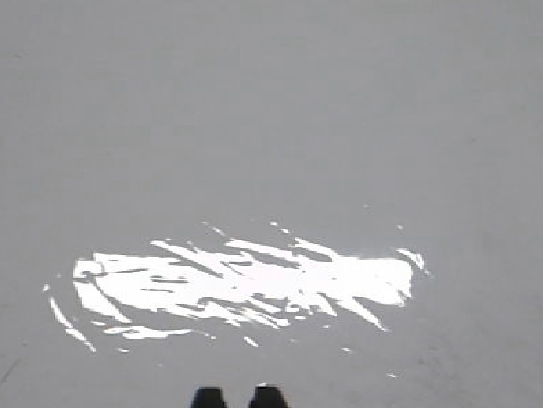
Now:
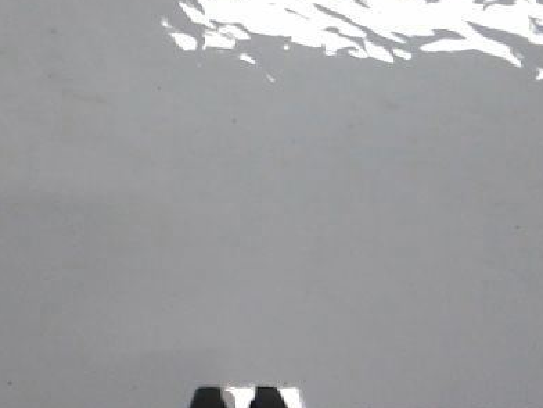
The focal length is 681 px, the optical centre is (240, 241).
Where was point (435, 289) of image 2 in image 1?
out of view
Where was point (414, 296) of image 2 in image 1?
out of view
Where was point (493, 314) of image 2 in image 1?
out of view
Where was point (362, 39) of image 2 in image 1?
out of view
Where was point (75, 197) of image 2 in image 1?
out of view
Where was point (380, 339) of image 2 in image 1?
out of view
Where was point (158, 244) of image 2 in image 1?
out of view
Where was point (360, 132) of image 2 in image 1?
out of view
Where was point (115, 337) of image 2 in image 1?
out of view
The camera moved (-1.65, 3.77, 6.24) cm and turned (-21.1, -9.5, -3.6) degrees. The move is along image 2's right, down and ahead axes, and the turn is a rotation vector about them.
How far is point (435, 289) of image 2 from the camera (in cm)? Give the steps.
Same point in image 1: out of view, so can't triangulate
Depth ≈ 16.8 cm
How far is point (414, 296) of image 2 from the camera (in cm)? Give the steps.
Same point in image 1: out of view, so can't triangulate
Depth ≈ 16.7 cm
